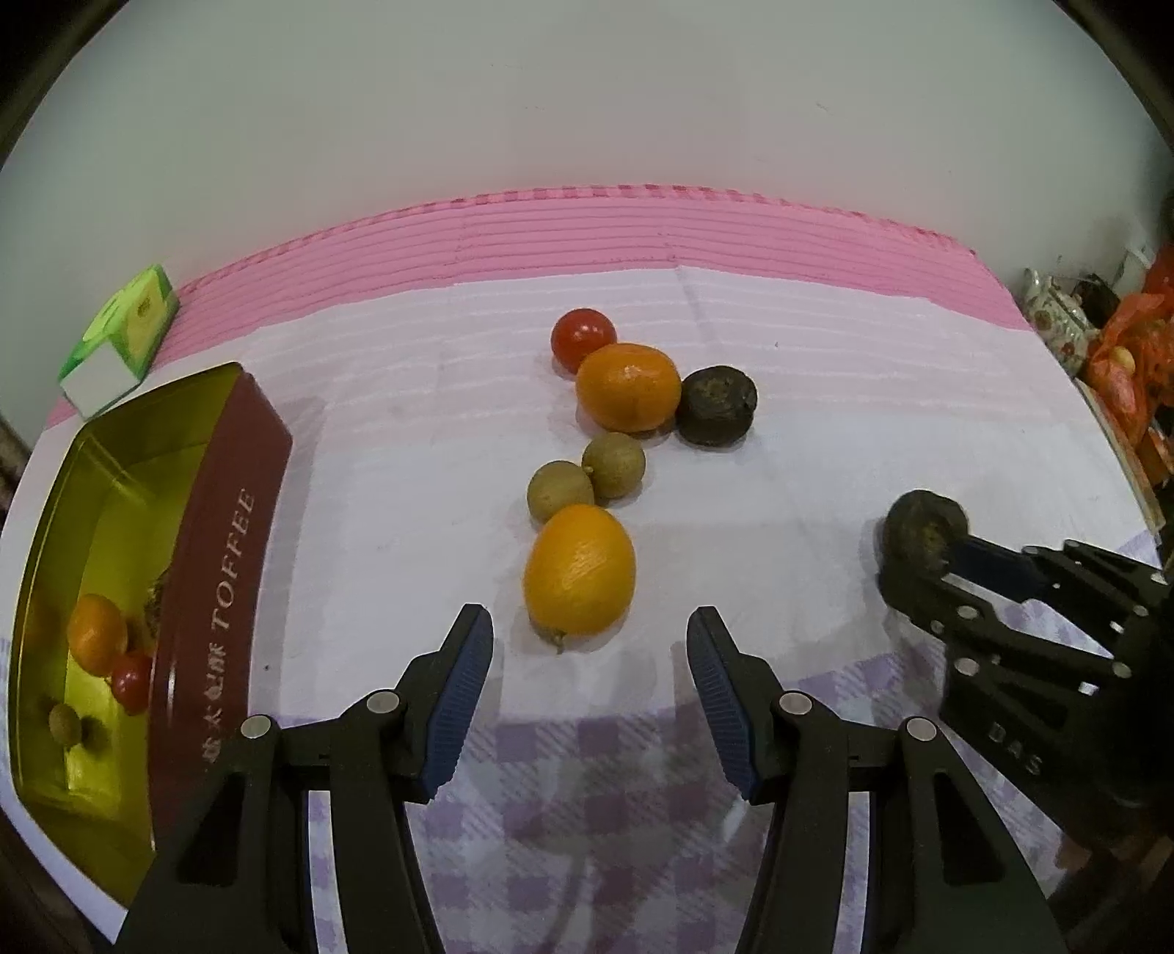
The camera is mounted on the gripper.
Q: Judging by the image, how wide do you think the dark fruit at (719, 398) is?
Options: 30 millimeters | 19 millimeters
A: 30 millimeters
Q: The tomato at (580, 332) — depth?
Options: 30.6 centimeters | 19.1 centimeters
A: 19.1 centimeters
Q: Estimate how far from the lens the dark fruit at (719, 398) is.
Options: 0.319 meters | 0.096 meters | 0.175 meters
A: 0.175 meters
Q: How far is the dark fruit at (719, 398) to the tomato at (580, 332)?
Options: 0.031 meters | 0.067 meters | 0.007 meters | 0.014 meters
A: 0.067 meters
